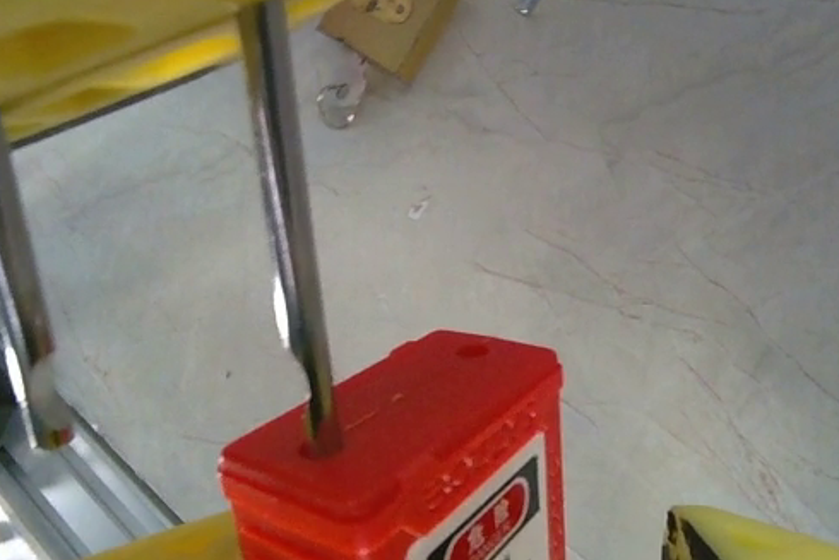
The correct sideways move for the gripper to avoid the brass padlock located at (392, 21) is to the right.
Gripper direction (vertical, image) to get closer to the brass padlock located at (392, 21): up.
